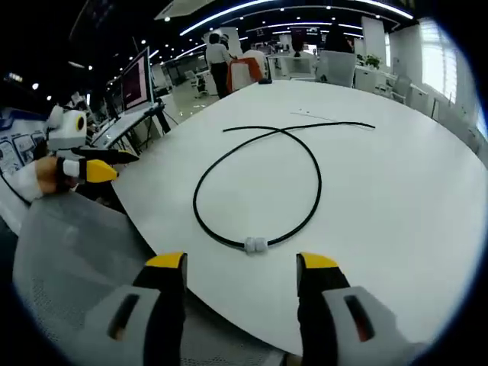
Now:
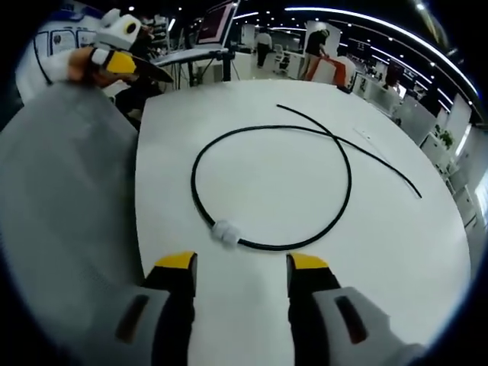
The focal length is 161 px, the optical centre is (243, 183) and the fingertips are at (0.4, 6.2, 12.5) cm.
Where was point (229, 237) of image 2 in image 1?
[259, 246]
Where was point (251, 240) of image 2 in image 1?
[274, 238]
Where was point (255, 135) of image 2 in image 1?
[224, 165]
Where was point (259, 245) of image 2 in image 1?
[281, 238]
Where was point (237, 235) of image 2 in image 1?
[264, 241]
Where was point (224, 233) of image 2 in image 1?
[255, 246]
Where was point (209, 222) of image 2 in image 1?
[238, 246]
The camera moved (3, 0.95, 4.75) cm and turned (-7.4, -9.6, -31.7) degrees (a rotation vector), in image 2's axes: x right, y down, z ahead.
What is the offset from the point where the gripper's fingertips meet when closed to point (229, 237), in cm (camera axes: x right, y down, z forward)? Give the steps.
In image 1: (259, 246)
Lens distortion: small
Corrected for the turn = (259, 246) rotated by (7.4, 9.6, 31.7) degrees = (255, 231)
Shift in x = 255 − 229 = 26 px
Pixels from centre = 255 − 243 = 12 px
Depth = (focal length × move right − pixels from centre × move ahead) / shift = (161 × 3 − 12 × 4.75) / 26 = (483 − 57) / 26 = 426 / 26 = 16.4 cm
Right of the camera ≈ -1.5 cm
Down from the camera ≈ 5.7 cm
From the fingertips = (right, down, depth) − fingertips = (-1.5, 5.7, 16.4) − (0.4, 6.2, 12.5) = (-1.9, -0.5, 3.9) cm
Between the fingers? no
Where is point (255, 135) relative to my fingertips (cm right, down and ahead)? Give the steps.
In image 1: (224, 165)
Lens distortion: too large to triangulate
Depth ≈ 31.3 cm
Right of the camera ≈ 2.5 cm
Down from the camera ≈ -9.6 cm
From the fingertips = (right, down, depth) − fingertips = (2.5, -9.6, 31.3) − (0.4, 6.2, 12.5) = (2.1, -15.8, 18.8) cm
Between the fingers? no
